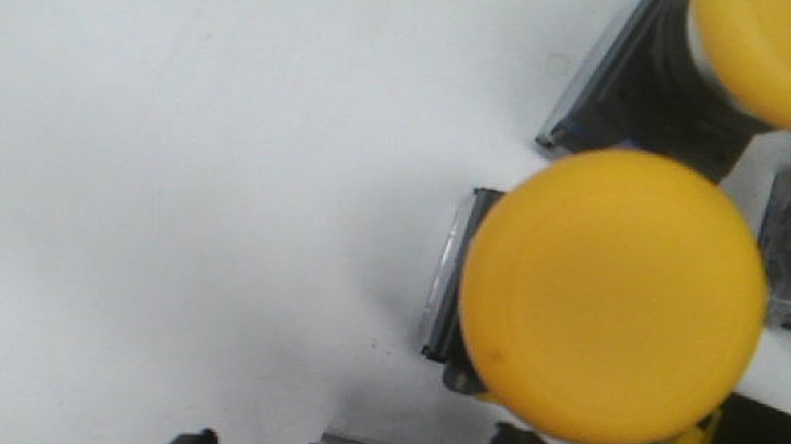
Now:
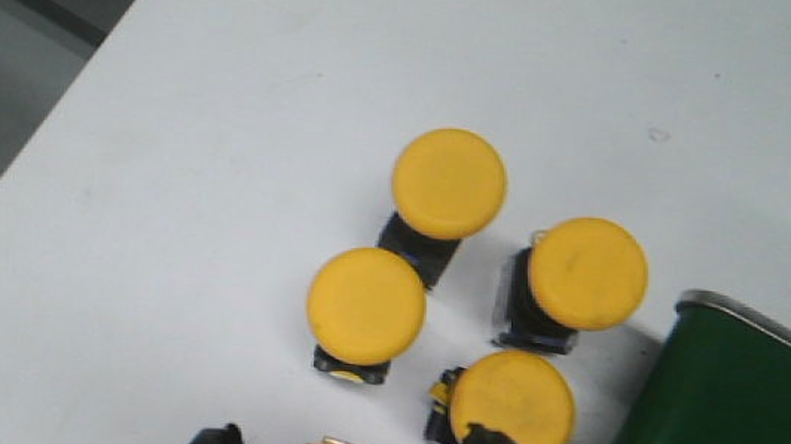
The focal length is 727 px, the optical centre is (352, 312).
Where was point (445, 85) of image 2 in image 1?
out of view
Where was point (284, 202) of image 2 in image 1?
[373, 19]
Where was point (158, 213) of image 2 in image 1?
[131, 29]
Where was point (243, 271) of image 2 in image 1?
[290, 153]
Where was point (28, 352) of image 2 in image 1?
out of view
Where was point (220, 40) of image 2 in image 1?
out of view
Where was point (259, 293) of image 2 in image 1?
[319, 198]
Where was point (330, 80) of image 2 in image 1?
out of view
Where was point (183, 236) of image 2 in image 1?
[179, 80]
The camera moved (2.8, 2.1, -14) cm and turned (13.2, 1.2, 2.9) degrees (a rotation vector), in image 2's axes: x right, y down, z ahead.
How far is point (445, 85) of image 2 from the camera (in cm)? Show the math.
In image 1: out of view, so can't triangulate
Estimated depth ≈ 32.7 cm
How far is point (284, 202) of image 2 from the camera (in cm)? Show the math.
In image 1: (373, 19)
Lens distortion: small
With the camera's turn undone = (373, 19) rotated by (-13.2, -1.2, -2.9) degrees = (347, 200)
Shift in x = 347 - 284 = 63 px
Pixels from centre = 347 - 352 = -5 px
Depth = (focal length × move right - pixels from centre × move ahead) / shift = (727 × 2.8 - (-5) × (-14)) / 63 = (2035.6 - 70) / 63 = 1965.6 / 63 = 31.2 cm
